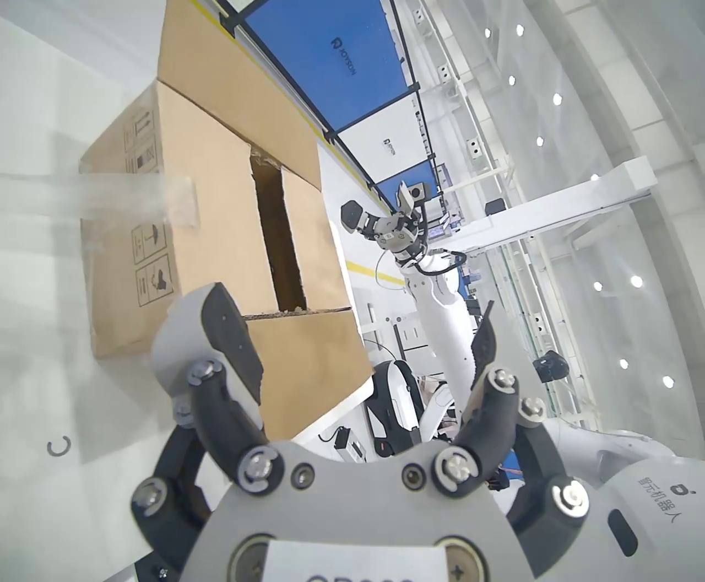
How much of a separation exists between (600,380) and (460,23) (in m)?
8.598

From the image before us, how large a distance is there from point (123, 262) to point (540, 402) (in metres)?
0.317

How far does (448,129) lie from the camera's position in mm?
5606

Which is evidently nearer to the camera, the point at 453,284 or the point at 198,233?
the point at 198,233

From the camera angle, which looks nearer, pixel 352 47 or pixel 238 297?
pixel 238 297

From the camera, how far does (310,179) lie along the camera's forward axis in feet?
1.554

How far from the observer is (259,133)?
35.2cm

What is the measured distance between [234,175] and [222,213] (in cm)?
6.1

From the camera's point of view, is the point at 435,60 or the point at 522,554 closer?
the point at 522,554

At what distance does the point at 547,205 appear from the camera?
189.64 inches

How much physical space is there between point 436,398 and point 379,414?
0.474 m

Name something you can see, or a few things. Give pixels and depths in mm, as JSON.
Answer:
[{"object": "box", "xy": [221, 221], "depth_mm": 252}]

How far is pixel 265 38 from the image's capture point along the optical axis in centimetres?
198.9

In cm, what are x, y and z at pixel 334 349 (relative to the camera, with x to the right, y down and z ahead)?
(-3.4, 8.5, 38.4)

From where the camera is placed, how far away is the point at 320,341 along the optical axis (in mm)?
355

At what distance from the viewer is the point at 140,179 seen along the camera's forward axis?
0.208 meters

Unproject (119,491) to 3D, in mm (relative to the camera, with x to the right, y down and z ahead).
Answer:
(-236, 198, 238)

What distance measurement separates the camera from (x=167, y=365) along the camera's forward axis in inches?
3.02
